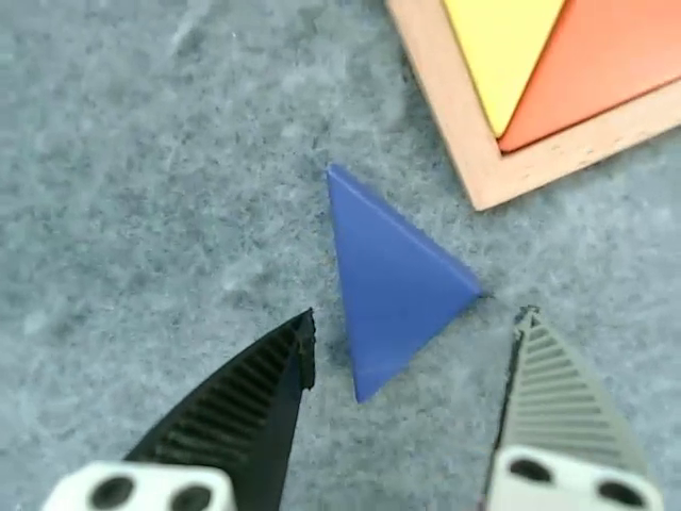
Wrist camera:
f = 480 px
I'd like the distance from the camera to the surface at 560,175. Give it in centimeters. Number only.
11.0
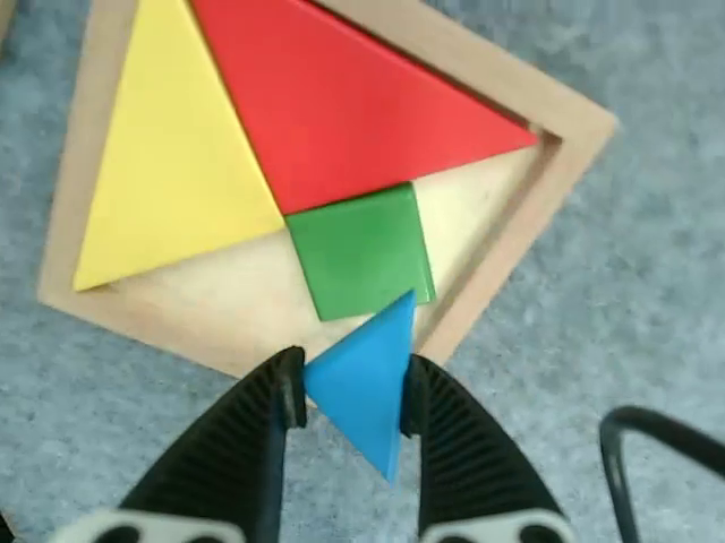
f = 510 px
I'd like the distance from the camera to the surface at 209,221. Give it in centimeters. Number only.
13.7
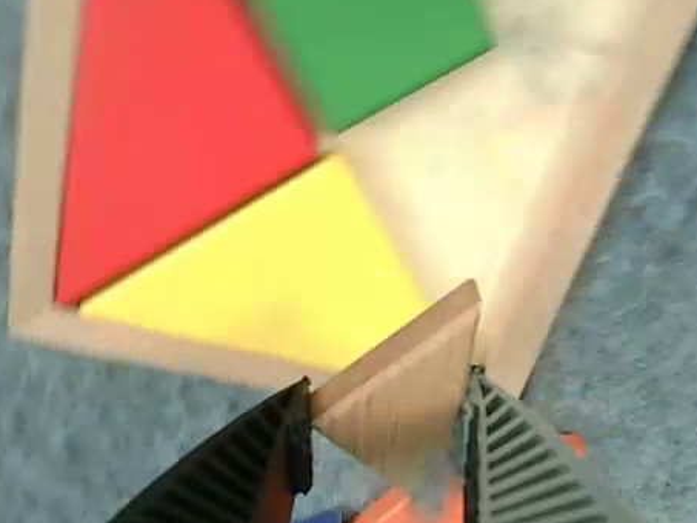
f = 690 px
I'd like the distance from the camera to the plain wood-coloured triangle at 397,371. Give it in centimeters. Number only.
11.7
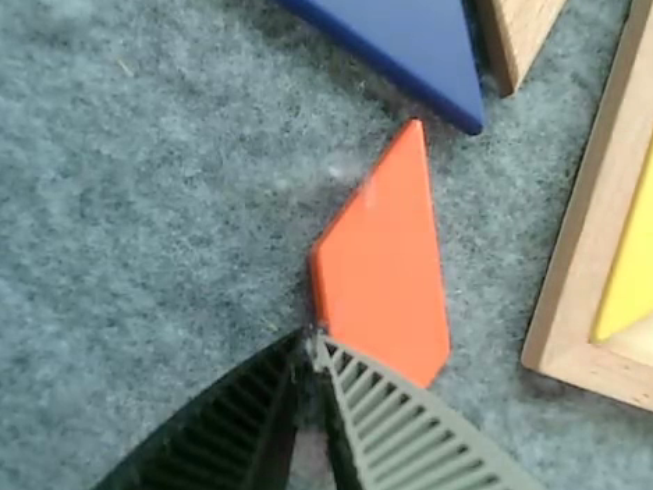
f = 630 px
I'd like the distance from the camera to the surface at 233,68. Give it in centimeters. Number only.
12.3
